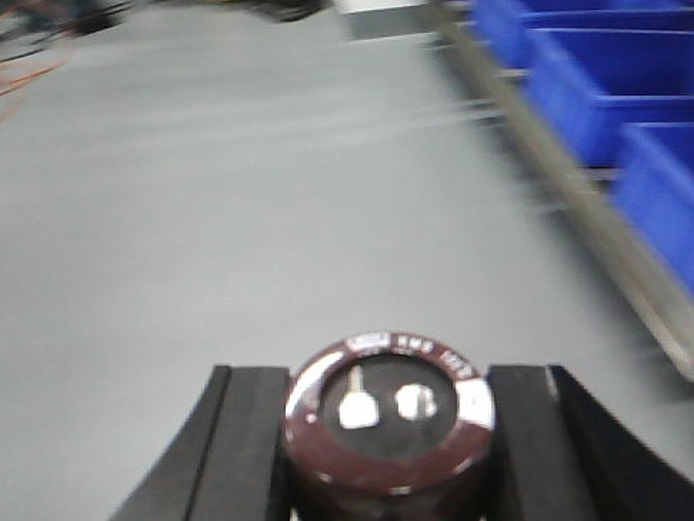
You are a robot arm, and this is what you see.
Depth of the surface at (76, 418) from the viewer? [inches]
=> Somewhere near 56.9 inches.
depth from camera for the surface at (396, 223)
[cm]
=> 183.1 centimeters or so.
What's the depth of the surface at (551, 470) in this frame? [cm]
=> Roughly 10.3 centimeters from the viewpoint.
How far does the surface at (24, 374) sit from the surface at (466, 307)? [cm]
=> About 95.0 centimeters.
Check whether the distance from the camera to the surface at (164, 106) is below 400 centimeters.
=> Yes
